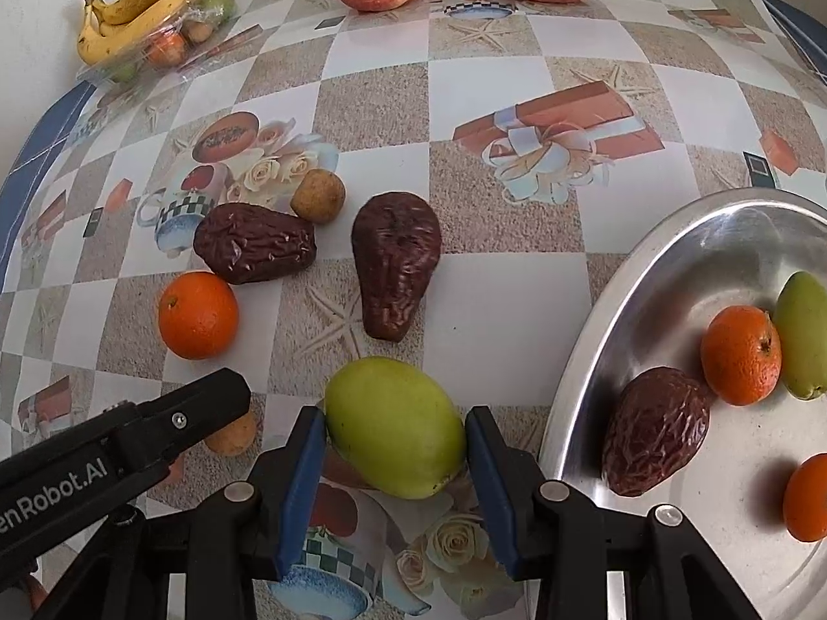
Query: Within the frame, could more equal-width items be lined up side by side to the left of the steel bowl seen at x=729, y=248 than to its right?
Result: yes
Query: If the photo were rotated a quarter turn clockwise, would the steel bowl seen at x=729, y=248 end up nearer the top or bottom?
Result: bottom
